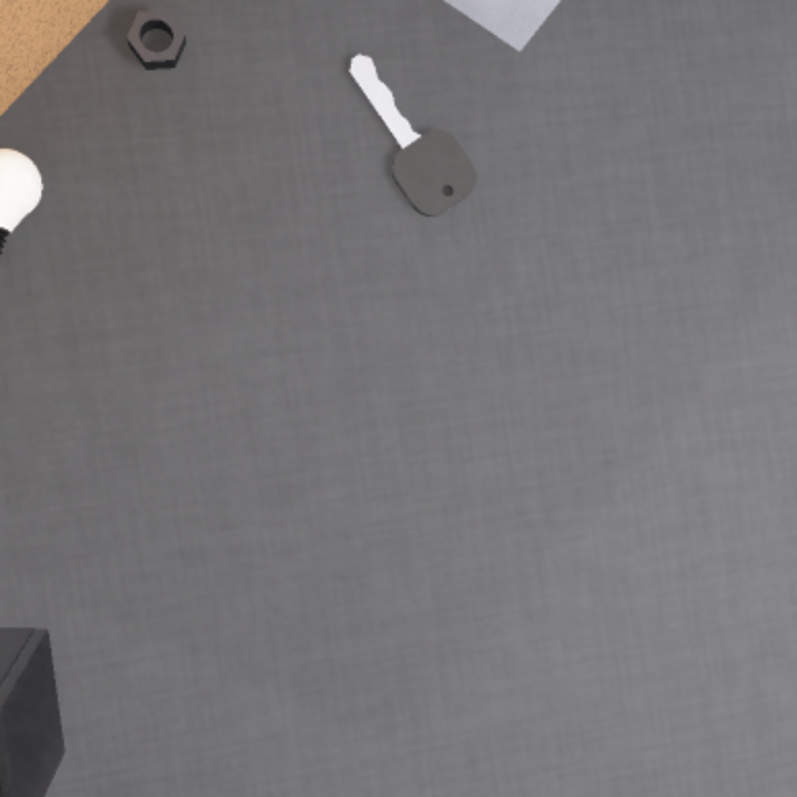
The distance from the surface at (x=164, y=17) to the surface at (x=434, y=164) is 9.9 cm.
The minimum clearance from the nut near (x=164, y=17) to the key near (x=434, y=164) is 5.4 cm.
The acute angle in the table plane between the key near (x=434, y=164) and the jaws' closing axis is 54 degrees.
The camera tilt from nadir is 10 degrees.
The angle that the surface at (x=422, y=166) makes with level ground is 0 degrees.
